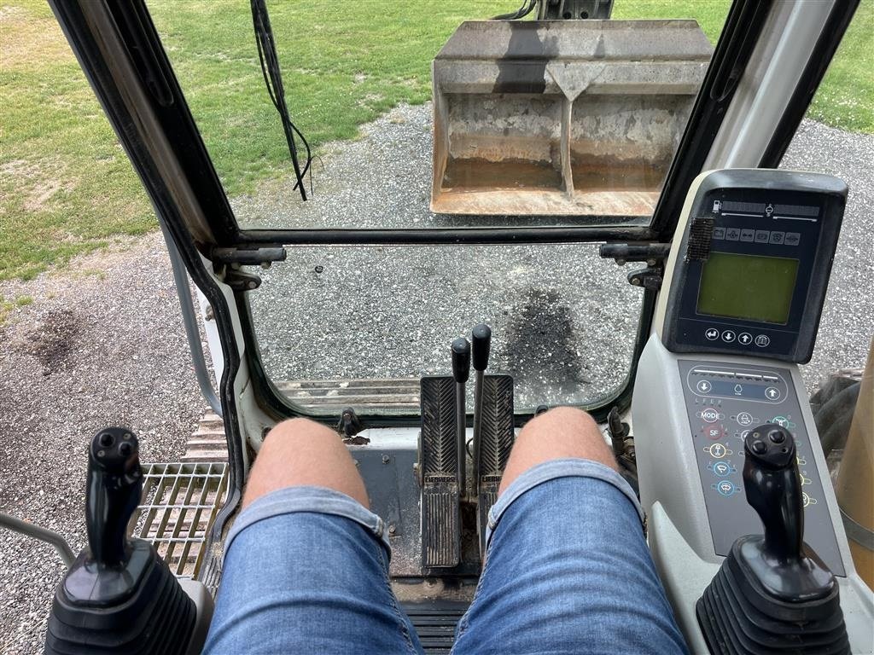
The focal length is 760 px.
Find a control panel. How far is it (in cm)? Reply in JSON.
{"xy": [725, 448], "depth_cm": 87.4}
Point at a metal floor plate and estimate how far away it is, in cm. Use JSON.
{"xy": [180, 510], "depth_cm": 138.9}
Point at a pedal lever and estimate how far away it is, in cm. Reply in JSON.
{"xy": [439, 473], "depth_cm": 125.8}
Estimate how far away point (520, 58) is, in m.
1.851
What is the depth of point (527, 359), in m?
1.593
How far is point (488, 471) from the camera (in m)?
1.252
